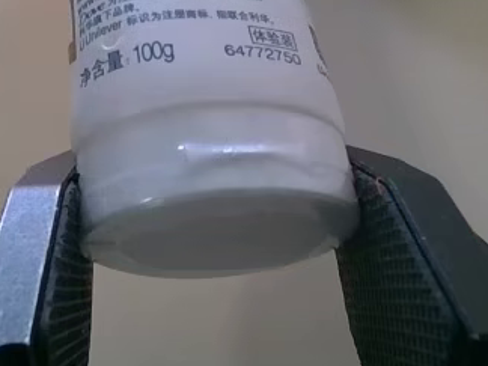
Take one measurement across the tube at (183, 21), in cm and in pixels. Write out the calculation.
True size: about 3.9 cm
Edges: (73, 31), (307, 10)
Size in the image = sqrt((307 - 73)^2 + (31 - 10)^2) = 235 px
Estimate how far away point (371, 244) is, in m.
0.079
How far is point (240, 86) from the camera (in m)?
0.081
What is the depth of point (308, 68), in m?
0.089
